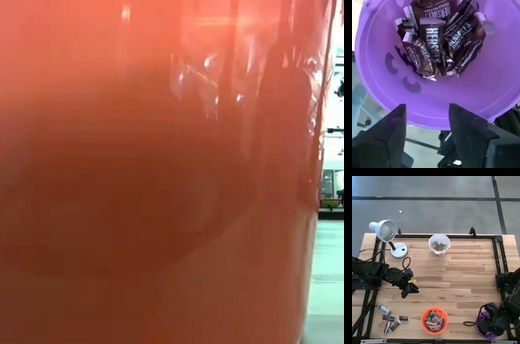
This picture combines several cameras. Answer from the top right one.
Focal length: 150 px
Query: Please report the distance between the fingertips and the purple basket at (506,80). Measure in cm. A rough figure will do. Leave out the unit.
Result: 8
